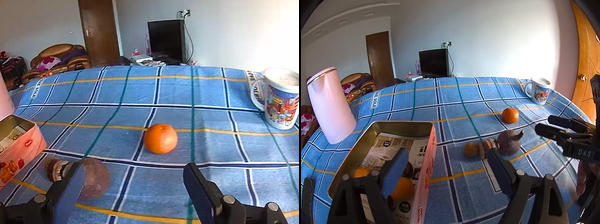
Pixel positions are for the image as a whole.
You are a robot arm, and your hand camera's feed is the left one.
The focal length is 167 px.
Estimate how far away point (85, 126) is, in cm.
31.3
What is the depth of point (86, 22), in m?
3.652
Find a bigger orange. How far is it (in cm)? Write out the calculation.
Position in the image: (160, 138)
Edges: (143, 138), (177, 138)
Apparent size = 177 − 143 = 34 px
True size ≈ 4.8 cm
Distance from the camera = focal length × true size / apparent size = 167 × 4.8 / 34 = 23.6 cm
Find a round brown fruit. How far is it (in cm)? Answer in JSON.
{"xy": [96, 180], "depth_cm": 16.2}
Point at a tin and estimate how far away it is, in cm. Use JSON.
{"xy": [23, 151], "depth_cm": 22.8}
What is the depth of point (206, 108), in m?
0.311
